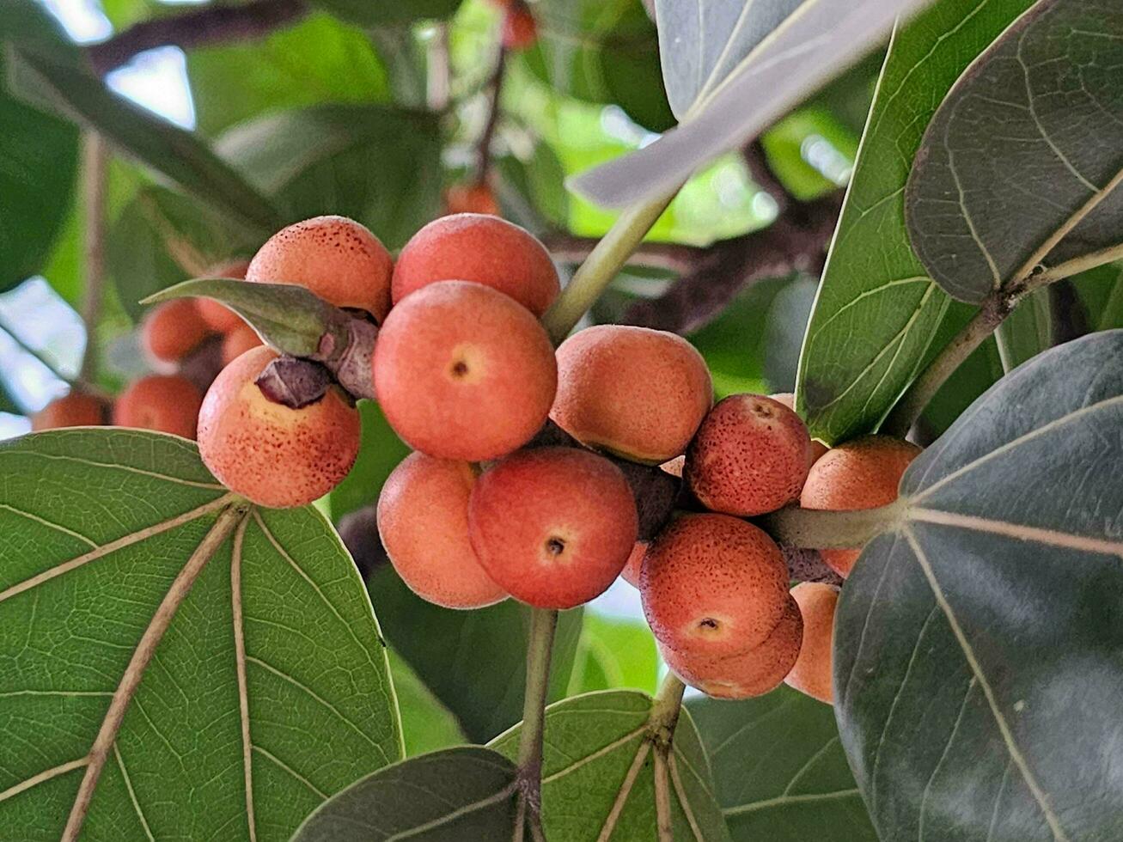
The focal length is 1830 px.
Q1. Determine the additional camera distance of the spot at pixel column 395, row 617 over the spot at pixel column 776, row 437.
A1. 100 millimeters

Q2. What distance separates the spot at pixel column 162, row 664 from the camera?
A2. 219 millimeters

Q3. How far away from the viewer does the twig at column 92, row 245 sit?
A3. 331 millimeters

